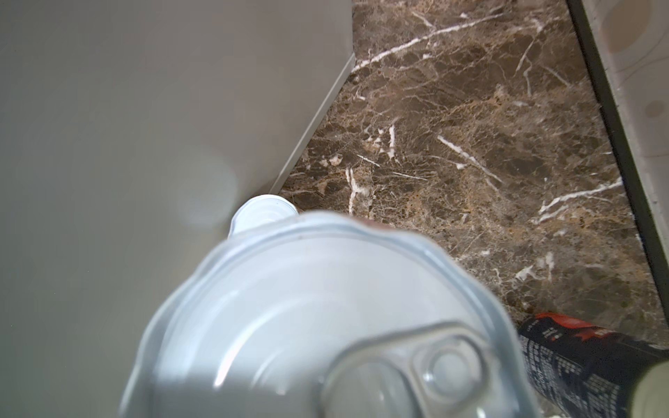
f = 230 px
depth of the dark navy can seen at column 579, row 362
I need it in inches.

About 6.7 in.

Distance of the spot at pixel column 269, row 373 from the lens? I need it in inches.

About 3.1 in.

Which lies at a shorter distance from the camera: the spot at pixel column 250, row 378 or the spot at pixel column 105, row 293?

The spot at pixel column 250, row 378.

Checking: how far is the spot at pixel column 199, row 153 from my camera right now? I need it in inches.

About 6.4 in.

